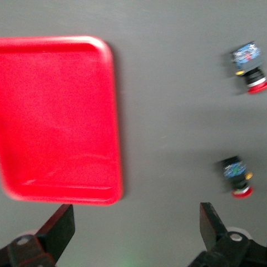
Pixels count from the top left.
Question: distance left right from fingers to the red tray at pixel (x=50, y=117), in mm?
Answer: Left by 193 mm.

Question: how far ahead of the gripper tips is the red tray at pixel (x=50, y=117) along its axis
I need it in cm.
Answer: 27.5 cm.

